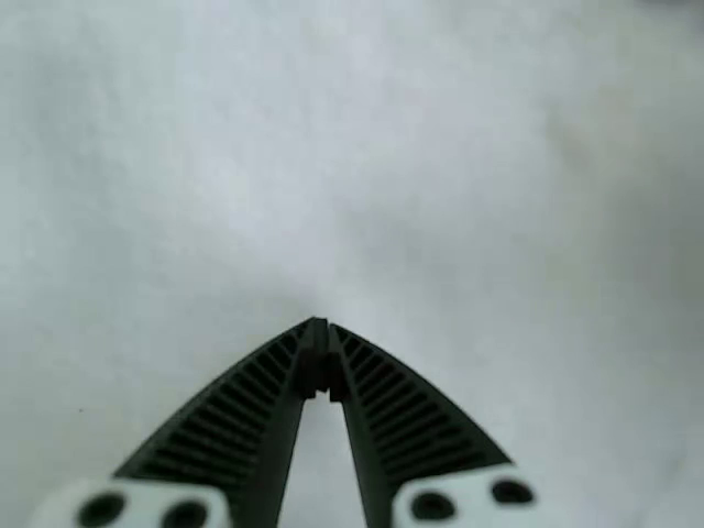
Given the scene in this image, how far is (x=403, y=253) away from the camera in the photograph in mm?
135

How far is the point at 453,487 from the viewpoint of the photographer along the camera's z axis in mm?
73

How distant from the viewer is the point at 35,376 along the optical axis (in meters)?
0.152

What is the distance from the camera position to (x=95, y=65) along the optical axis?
0.468 ft

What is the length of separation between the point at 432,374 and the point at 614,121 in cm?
8.0

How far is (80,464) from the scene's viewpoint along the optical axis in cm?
15.2

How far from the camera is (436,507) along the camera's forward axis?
7.3 centimetres

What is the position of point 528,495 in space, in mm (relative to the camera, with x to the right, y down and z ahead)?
(26, 34, 73)

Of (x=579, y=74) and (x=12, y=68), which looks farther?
(x=12, y=68)

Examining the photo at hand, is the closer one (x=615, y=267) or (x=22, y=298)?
(x=615, y=267)

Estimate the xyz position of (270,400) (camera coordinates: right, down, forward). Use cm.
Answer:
(-1.6, 2.8, 9.9)

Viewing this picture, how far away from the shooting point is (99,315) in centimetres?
14.8

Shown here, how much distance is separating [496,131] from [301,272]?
0.211 ft

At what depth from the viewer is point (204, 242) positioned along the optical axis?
142 millimetres

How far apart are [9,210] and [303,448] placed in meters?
0.113

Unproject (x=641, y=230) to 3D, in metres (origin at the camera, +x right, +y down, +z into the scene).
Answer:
(0.074, -0.008, 0.127)

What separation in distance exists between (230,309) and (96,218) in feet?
0.158

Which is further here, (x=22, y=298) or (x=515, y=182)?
(x=22, y=298)

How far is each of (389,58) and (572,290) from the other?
78 mm

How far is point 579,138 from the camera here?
12.7cm

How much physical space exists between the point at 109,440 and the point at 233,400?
7.9cm
